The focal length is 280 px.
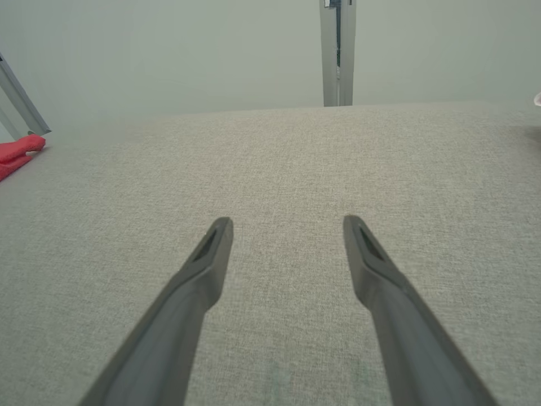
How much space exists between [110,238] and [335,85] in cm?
63.5

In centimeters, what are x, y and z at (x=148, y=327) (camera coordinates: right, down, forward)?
(-2.8, 2.9, 6.5)

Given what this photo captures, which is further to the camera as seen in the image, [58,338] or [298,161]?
[298,161]

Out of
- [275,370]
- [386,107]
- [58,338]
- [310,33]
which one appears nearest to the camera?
[275,370]

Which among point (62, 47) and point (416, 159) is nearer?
point (416, 159)

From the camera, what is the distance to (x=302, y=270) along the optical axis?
0.658ft

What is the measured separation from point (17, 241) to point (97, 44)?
0.70 meters

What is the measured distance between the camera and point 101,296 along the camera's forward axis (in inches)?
8.57

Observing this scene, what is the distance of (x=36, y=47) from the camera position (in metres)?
0.79

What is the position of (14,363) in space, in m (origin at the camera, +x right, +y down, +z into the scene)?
(-0.186, 0.117, 0.196)

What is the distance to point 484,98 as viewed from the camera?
636mm

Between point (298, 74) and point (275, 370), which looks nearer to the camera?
point (275, 370)

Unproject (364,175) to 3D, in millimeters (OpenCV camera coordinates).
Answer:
(92, -27, 269)

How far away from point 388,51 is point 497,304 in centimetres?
63.1

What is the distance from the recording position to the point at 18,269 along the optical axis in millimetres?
254

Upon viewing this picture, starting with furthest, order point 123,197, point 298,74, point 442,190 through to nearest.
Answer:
1. point 298,74
2. point 123,197
3. point 442,190

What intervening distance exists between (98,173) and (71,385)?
253 millimetres

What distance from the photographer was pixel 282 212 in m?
0.25

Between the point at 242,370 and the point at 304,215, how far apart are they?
126 millimetres

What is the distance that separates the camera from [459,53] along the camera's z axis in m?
0.59

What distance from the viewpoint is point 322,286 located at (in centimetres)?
19.0

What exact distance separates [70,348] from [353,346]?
0.19 meters

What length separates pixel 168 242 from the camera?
244 mm
